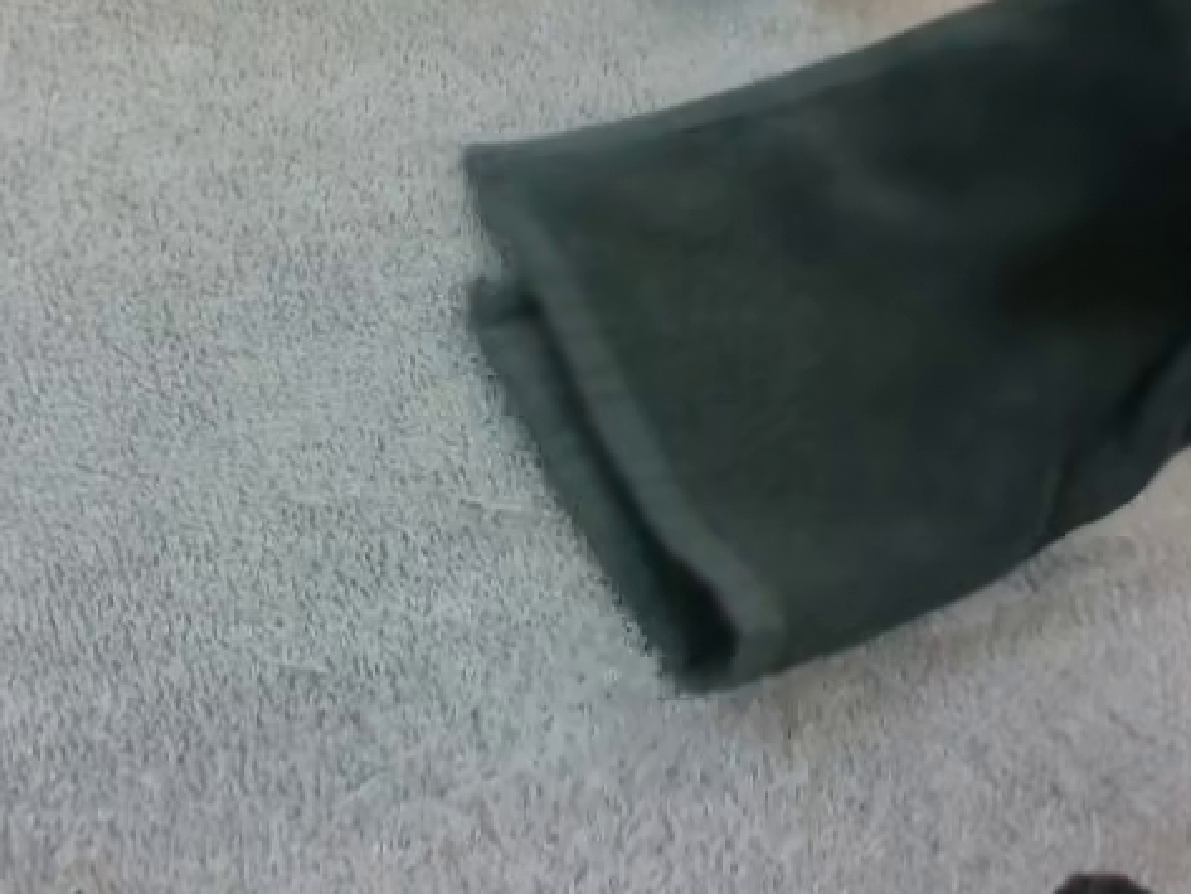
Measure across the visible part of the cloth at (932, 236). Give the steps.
Real size ≈ 15.7 cm
Edges: (869, 48), (1037, 550)
Apparent size = √((1037 - 869)² + (550 - 48)²) = 529 px
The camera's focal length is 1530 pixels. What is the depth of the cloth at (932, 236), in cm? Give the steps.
Distance from the camera = focal length × real size / apparent size = 1530 × 15.7 / 529 = 45.4 cm
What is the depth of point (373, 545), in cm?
32.8
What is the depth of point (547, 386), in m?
0.37
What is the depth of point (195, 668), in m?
0.30
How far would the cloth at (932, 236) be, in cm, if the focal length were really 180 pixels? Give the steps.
Distance from the camera = focal length × real size / apparent size = 180 × 15.7 / 529 = 5.3 cm
